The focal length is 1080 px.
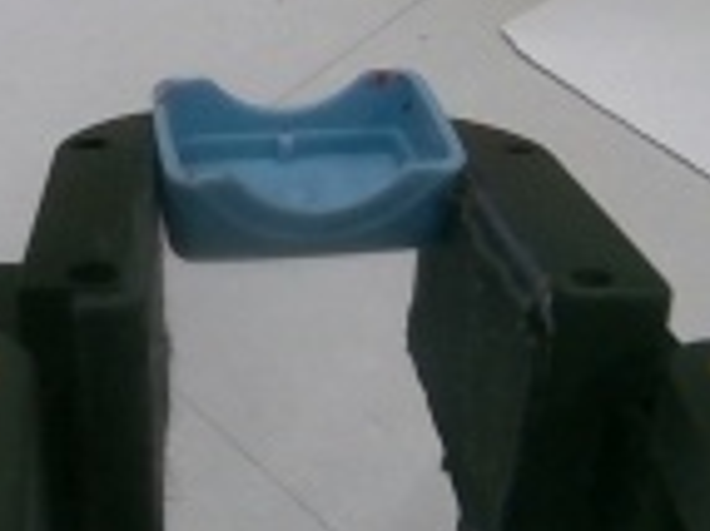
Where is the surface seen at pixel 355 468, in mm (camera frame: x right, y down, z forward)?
(0, 32, 169)

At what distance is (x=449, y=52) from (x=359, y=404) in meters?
0.087

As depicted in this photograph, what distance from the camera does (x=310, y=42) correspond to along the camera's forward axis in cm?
22.8

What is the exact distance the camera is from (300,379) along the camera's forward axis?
0.585 ft

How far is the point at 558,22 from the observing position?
236mm

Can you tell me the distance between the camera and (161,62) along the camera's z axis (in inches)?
8.75

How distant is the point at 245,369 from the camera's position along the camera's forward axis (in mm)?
179

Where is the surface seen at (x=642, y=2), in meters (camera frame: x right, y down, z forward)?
(0.060, -0.056, 0.241)

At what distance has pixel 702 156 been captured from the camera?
0.705 ft

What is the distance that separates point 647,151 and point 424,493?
8.7 cm

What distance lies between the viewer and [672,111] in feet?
0.728

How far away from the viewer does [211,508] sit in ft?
0.535

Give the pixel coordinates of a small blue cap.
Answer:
[305, 166]
